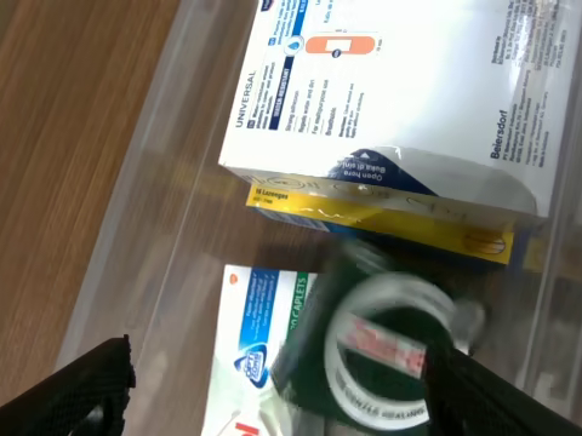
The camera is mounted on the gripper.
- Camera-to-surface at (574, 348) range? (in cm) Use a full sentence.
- The distance between the lens and the surface at (574, 348) is 16.0 cm.
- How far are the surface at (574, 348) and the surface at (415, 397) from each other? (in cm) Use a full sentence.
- The surface at (574, 348) and the surface at (415, 397) sit about 7.4 cm from each other.
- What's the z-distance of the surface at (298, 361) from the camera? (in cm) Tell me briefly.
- The depth of the surface at (298, 361) is 15.2 cm.
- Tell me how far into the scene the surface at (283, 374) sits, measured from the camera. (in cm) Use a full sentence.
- The image puts the surface at (283, 374) at a depth of 15.8 cm.
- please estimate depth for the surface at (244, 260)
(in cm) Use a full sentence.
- Seen from the camera, the surface at (244, 260) lies at a depth of 21.7 cm.
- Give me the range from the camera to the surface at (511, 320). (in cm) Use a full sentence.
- The surface at (511, 320) lies at roughly 16.9 cm from the camera.
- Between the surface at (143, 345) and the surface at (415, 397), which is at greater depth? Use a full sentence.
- Seen from the camera, of the surface at (143, 345) and the surface at (415, 397) the further one is the surface at (143, 345).
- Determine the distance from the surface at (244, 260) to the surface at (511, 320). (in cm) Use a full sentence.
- The distance separating the surface at (244, 260) and the surface at (511, 320) is roughly 13.0 cm.
